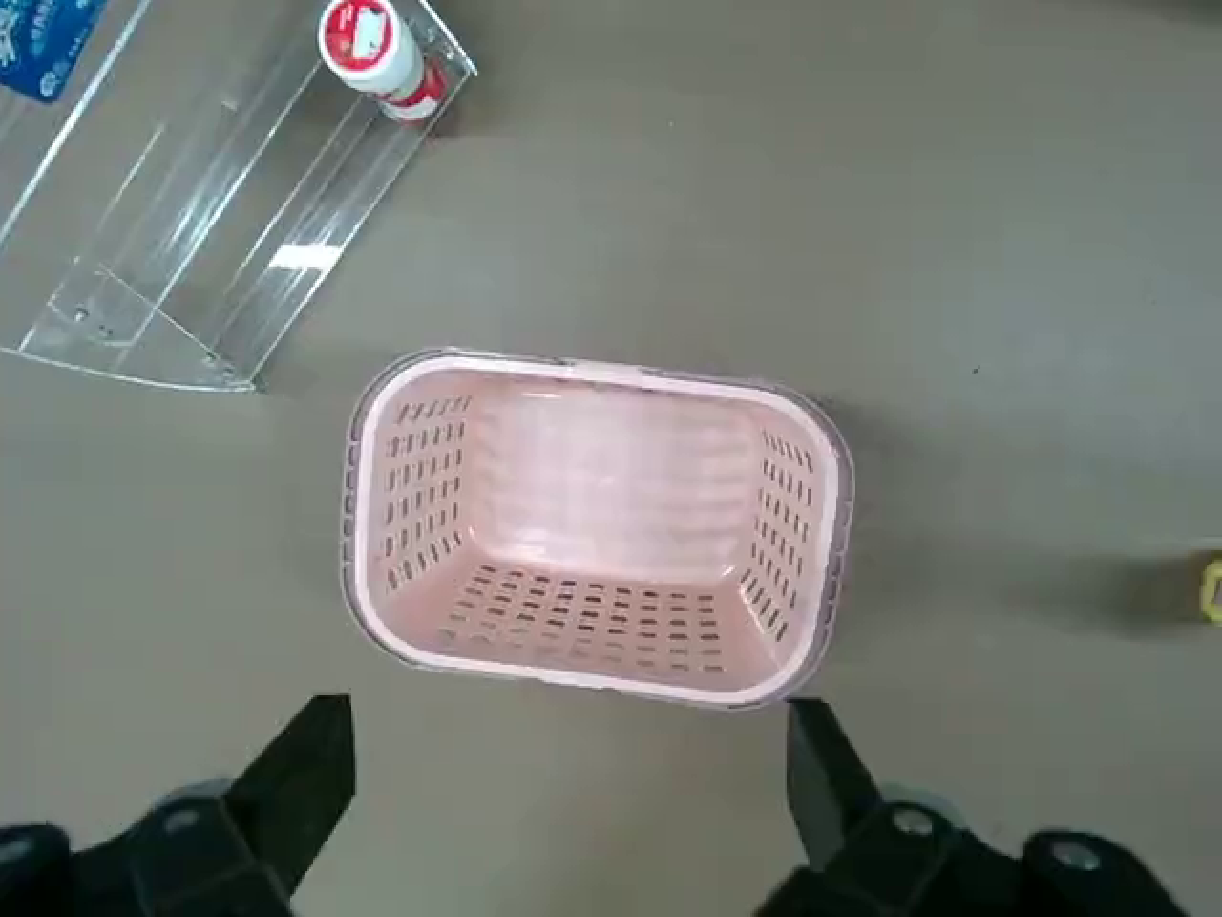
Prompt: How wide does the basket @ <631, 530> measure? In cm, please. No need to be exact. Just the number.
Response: 20

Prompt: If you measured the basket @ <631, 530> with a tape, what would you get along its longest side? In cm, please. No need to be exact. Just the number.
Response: 30

